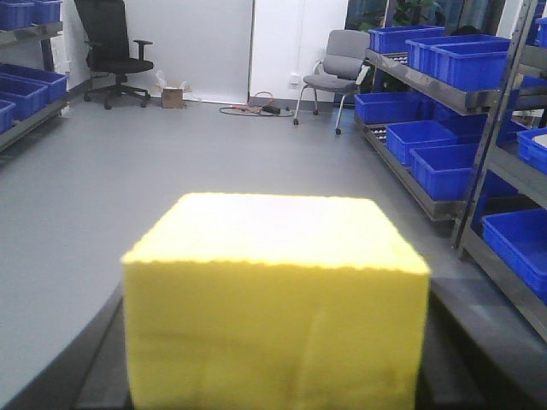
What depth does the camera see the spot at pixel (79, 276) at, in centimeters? Approximately 169.3 cm.
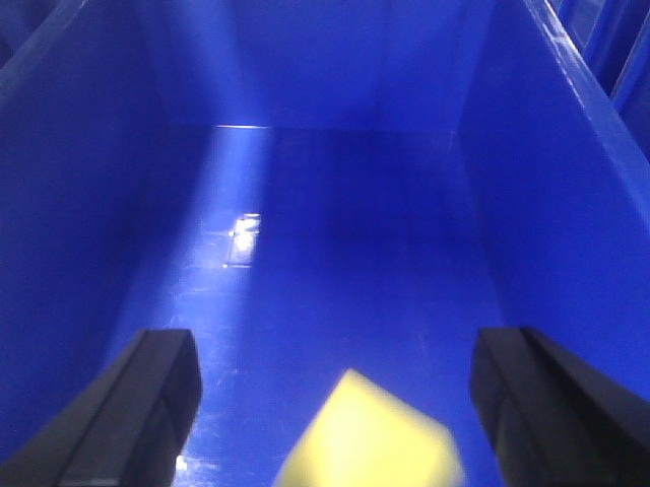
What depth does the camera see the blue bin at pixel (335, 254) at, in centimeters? Approximately 42.2 cm.
